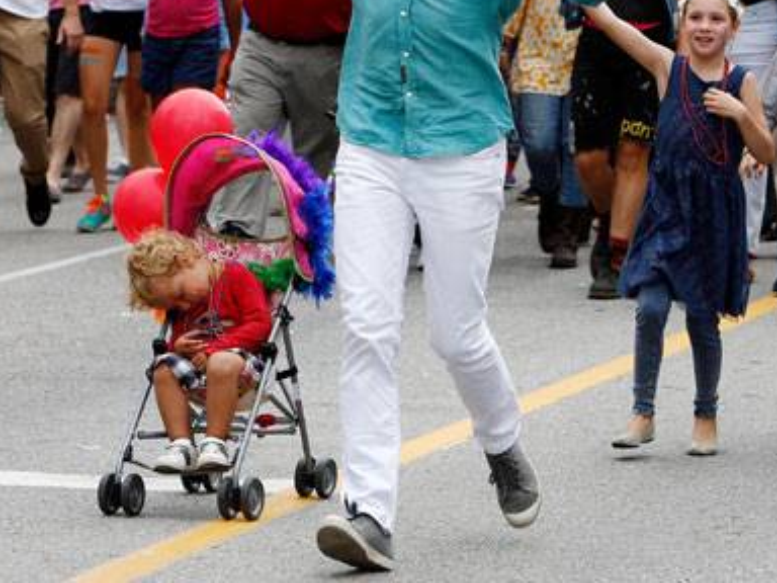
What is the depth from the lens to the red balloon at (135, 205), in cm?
1515.0
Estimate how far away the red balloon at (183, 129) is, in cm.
1551.6
